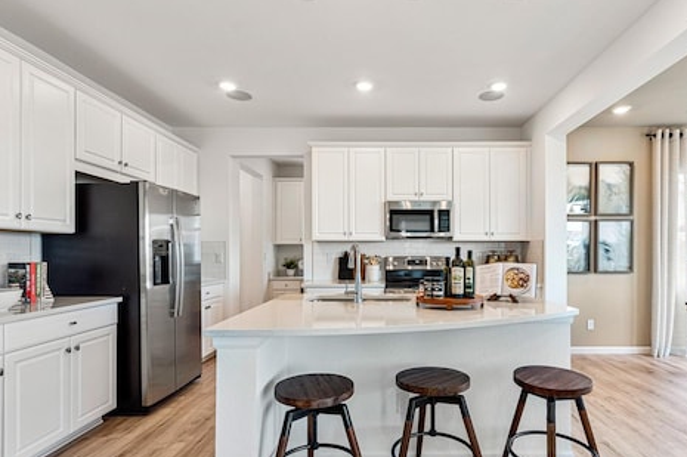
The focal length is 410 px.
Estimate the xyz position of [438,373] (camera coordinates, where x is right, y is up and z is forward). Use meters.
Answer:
(0.48, -0.72, 1.95)

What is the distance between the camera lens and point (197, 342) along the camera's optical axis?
381cm

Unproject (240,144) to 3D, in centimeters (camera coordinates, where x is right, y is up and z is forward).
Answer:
(-114, 95, 485)

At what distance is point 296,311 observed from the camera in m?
2.20

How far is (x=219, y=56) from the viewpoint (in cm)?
311

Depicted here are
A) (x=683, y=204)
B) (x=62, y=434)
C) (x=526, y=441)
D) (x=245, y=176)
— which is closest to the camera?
(x=526, y=441)

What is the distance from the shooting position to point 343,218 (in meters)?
4.43

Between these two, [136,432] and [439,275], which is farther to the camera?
[439,275]

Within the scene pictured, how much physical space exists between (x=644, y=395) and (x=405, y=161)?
309 cm

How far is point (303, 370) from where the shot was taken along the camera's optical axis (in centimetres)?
228

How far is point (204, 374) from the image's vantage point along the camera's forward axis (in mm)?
4063

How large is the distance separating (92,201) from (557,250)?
13.1ft

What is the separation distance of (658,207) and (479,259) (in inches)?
81.0

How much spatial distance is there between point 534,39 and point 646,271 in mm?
3324

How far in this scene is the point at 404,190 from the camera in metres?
4.36

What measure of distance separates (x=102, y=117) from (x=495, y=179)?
11.8 ft

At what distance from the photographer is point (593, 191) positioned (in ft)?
14.5

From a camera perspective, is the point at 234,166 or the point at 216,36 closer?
the point at 216,36

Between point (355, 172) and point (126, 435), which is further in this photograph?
point (355, 172)

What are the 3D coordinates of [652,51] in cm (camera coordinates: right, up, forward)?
(176, 101, 217)

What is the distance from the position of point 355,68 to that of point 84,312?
252 cm

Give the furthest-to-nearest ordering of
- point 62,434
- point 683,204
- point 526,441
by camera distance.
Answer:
point 683,204
point 62,434
point 526,441

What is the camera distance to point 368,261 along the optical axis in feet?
14.9
